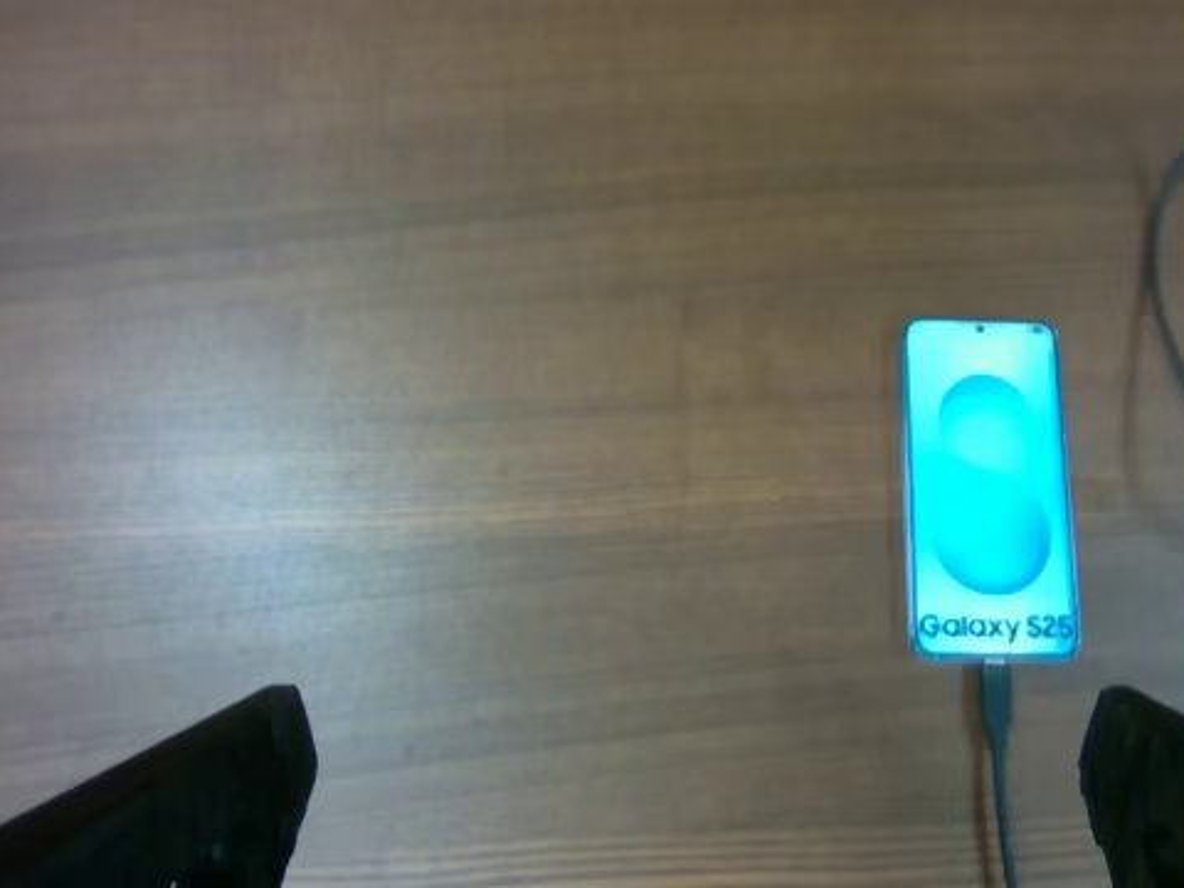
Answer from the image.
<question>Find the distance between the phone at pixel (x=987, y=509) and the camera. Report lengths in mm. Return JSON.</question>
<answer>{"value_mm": 338}</answer>
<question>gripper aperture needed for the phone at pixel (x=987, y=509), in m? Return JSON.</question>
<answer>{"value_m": 0.070}</answer>
